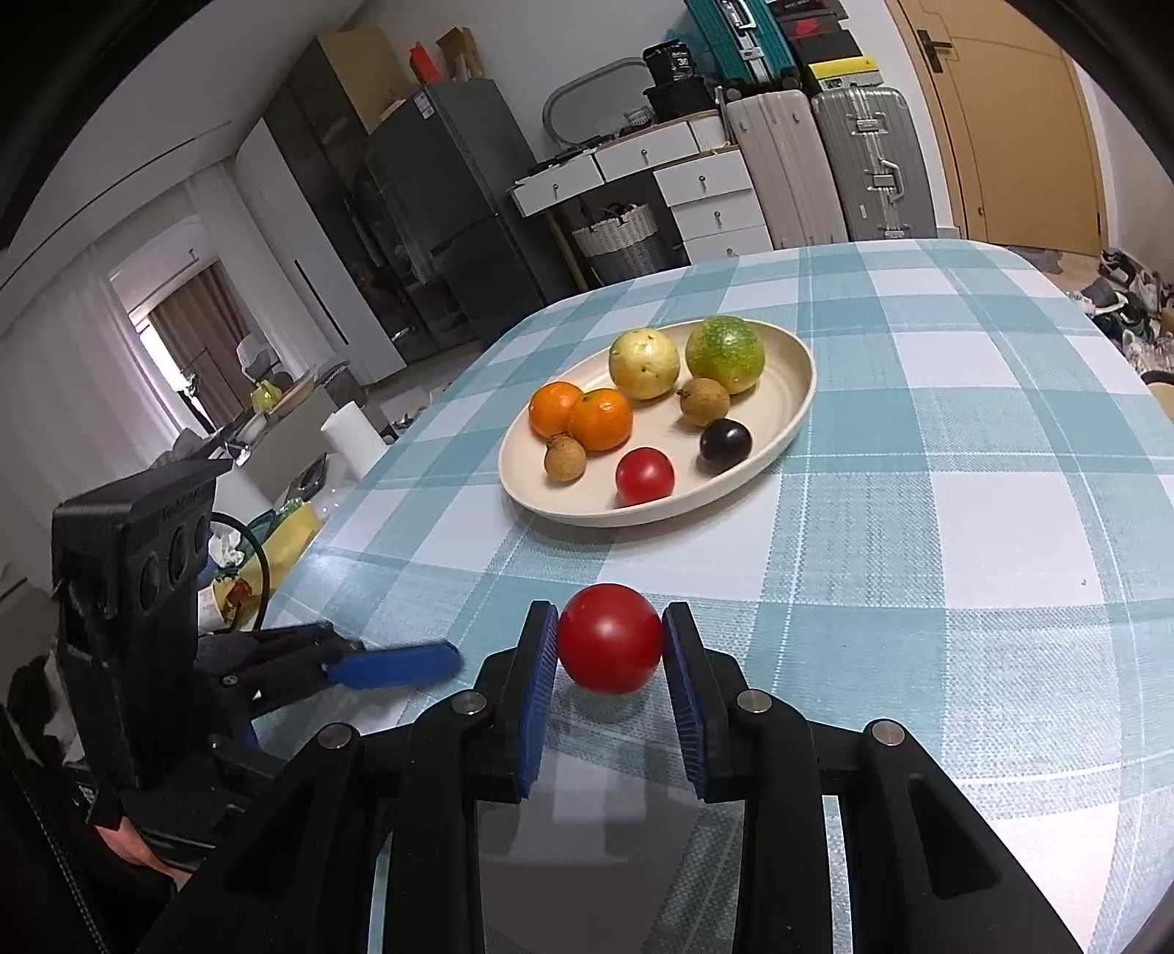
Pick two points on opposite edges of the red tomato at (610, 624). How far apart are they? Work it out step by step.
Real span ≈ 3.1 cm
Edge pixels: (610, 583), (610, 694)
Apparent span = 694 - 583 = 111 px
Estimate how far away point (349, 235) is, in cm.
202.6
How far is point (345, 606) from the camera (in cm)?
27.9
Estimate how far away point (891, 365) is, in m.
0.231
